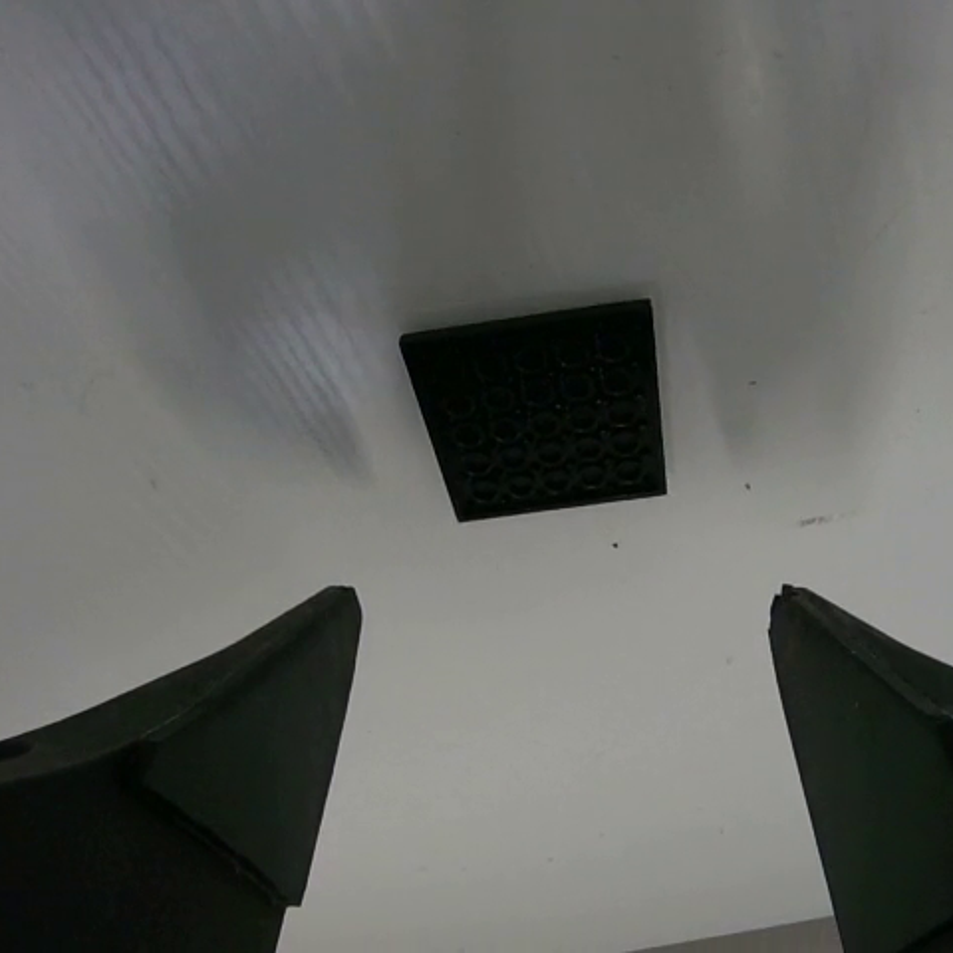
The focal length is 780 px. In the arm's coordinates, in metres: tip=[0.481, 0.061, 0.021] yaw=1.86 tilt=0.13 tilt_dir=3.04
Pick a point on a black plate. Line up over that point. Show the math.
Black plate: at (535, 408)
Spot straight below the gripper: (554, 478)
Gap right in the picture ≈ -0.003 m
Gap up in the picture ≈ 0.019 m
Picture right, in the arm's axes = (cos(yaw), sin(yaw)) = (cos(1.86), sin(1.86)) = (-0.285, 0.958)
Picture up, in the arm's axes = (-sin(yaw), cos(yaw)) = (-0.958, -0.285)
Move = gap right * picture right + gap up * picture up = -0.003 * (-0.285, 0.958) + 0.019 * (-0.958, -0.285) = (-0.017, -0.008) m
New position = tip + move = (0.481, 0.061) + (-0.017, -0.008) = (0.464, 0.053) m
Distance to move = sqrt((-0.017)^2 + (-0.008)^2) = 0.019 m
Already lined up (within 0.02 m)? 0.019 < 0.02, so yes
